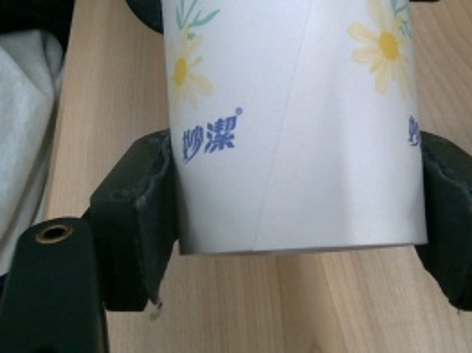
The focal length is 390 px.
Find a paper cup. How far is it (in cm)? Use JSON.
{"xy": [290, 56], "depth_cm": 7.2}
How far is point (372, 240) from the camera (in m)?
0.070
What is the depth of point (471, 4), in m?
0.240
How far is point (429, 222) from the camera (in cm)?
8.2
